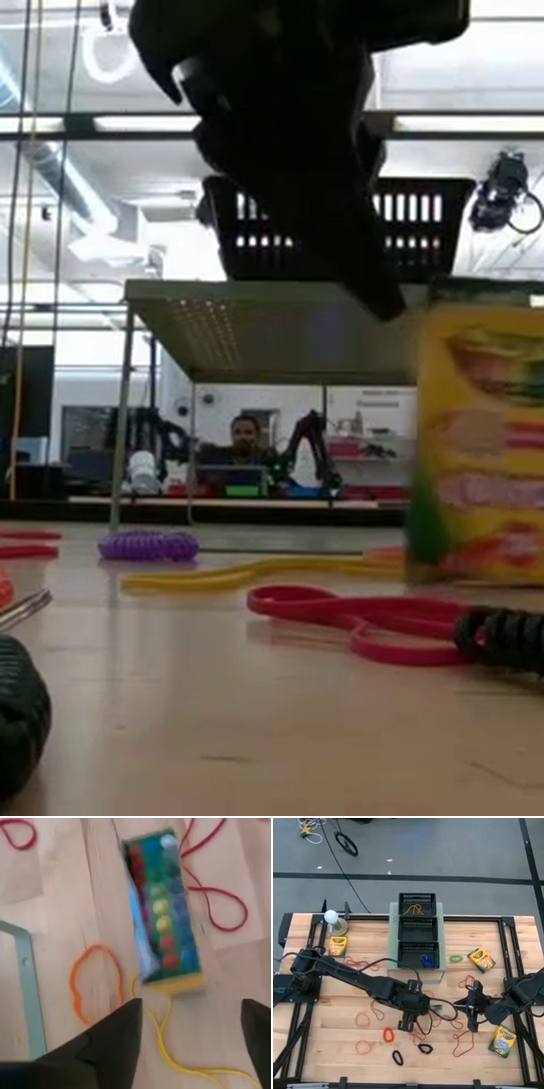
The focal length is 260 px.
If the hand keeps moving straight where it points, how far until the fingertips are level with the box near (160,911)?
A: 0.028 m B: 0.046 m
A: 0.028 m
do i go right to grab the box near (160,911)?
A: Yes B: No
B: No
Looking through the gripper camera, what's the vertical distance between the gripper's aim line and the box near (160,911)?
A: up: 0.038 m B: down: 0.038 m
A: up: 0.038 m
